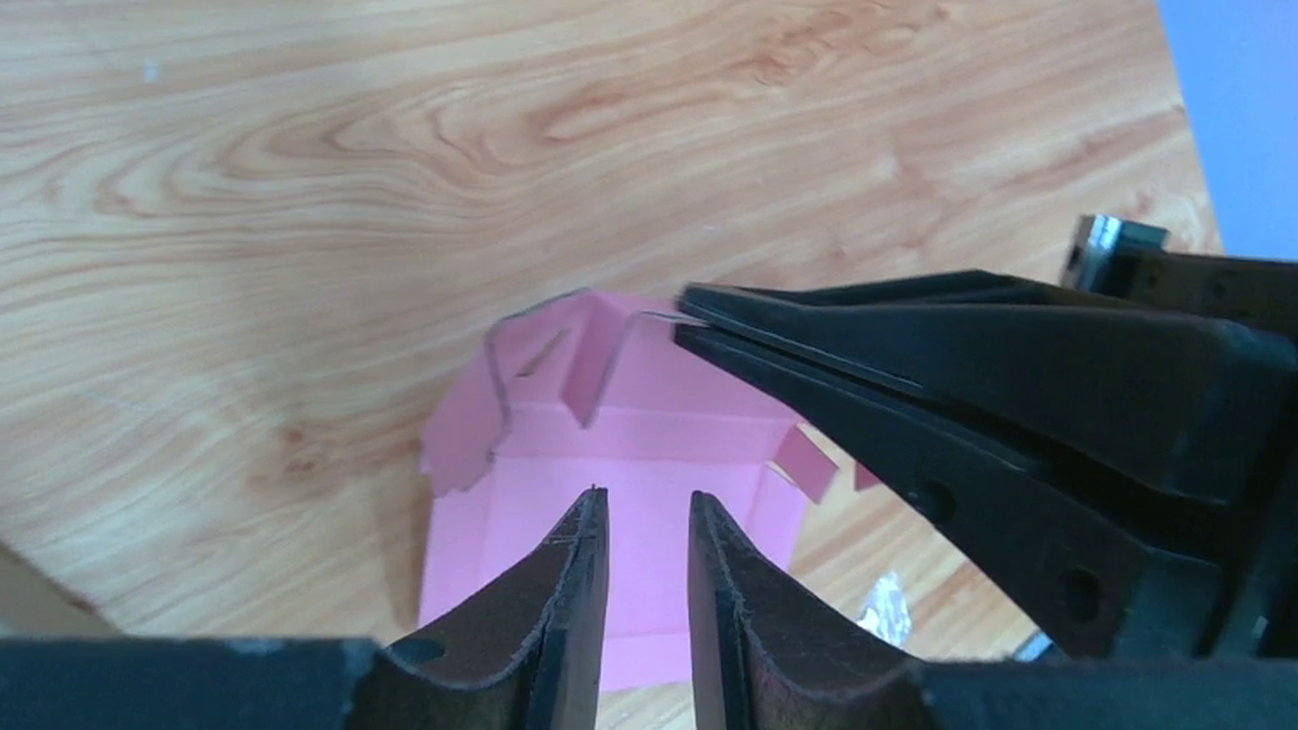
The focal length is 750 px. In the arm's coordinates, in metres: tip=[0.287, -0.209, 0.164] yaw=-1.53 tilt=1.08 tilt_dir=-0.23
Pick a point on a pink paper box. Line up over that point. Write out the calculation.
Pink paper box: pixel (582, 405)
Spot straight below the gripper: (467, 508)
Gap right in the image: about -0.001 m
Gap up in the image: about 0.025 m
Image right, in the arm's axes = (cos(yaw), sin(yaw)) = (cos(-1.53), sin(-1.53)) = (0.041, -0.999)
Image up, in the arm's axes = (-sin(yaw), cos(yaw)) = (0.999, 0.041)
Move = gap right * image right + gap up * image up = -0.001 * (0.041, -0.999) + 0.025 * (0.999, 0.041) = (0.025, 0.002) m
New position = tip + move = (0.287, -0.209) + (0.025, 0.002) = (0.312, -0.207) m
Length of the move = sqrt(0.025^2 + 0.002^2) = 0.025 m
Lined up already (within 0.02 m)? 0.025 >= 0.02, so no
